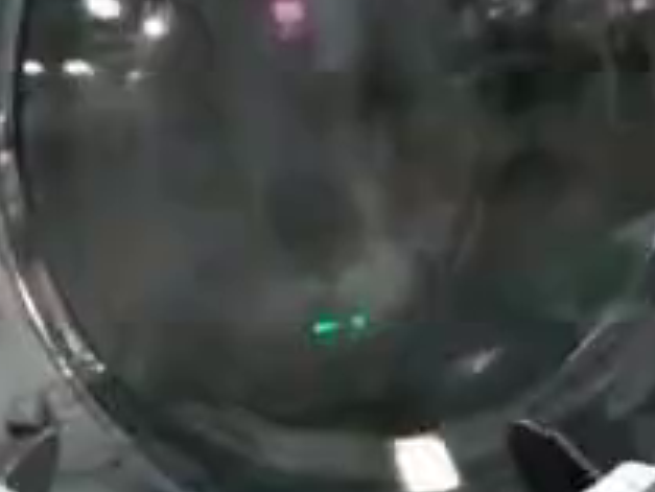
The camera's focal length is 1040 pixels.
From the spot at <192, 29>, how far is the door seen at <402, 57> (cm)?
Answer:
12.0 cm.
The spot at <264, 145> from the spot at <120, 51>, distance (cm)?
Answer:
9.5 cm.
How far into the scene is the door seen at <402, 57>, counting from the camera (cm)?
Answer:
58.4 cm.
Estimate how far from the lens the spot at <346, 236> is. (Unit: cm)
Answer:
59.2 cm.
